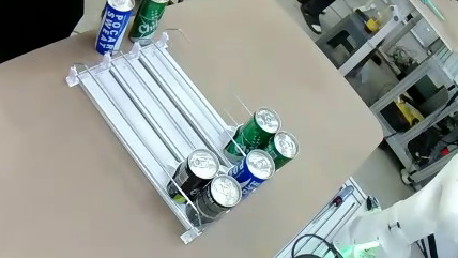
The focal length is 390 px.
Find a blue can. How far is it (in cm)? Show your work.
Location: (256, 167)
Endpoints: (239, 181), (270, 156)
Size in pixels = √((270 - 239)² + (181 - 156)²) = 40 px
Actual size ≈ 6.4 cm
Distance from the camera = focal length · actual size / size in pixels = 390 · 6.4 / 40 = 62.4 cm
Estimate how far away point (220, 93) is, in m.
0.832
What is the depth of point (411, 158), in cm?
236.3
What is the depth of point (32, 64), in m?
0.674
